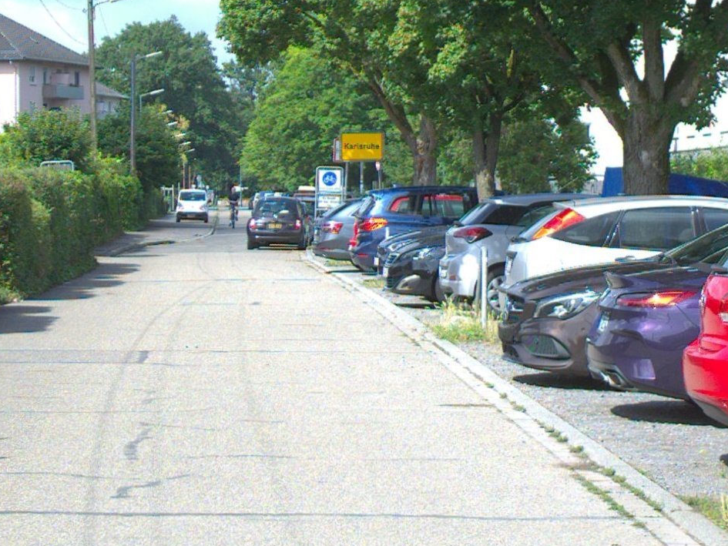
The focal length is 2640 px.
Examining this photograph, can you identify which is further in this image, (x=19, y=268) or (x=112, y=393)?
(x=19, y=268)

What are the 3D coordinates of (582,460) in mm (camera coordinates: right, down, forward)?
(1237, 1053, 15026)

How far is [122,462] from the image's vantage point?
572 inches

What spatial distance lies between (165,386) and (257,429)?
3.33 m

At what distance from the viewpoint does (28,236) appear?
34889mm

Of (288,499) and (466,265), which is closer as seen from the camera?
(288,499)

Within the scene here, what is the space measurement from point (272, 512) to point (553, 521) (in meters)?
1.33

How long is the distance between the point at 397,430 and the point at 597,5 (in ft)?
33.9

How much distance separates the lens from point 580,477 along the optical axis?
14.1 m

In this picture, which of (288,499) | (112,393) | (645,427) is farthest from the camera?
(112,393)

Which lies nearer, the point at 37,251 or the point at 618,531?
the point at 618,531

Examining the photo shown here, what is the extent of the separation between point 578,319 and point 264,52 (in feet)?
132

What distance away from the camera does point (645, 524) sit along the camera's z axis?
12200 millimetres

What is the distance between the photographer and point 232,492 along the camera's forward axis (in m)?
13.1

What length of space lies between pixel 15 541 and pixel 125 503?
4.68 ft

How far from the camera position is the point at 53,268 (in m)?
36.9

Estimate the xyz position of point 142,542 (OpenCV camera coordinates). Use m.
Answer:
(-0.95, 1.15, 11.31)

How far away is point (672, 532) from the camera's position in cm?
1194

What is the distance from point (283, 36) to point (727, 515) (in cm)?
4326

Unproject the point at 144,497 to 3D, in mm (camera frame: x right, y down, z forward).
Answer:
(-1077, 1096, 12922)

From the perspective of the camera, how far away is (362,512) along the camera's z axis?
41.0 feet

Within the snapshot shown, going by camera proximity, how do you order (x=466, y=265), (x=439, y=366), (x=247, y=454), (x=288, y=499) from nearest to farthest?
(x=288, y=499) < (x=247, y=454) < (x=439, y=366) < (x=466, y=265)

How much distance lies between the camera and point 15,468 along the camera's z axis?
14.1 meters
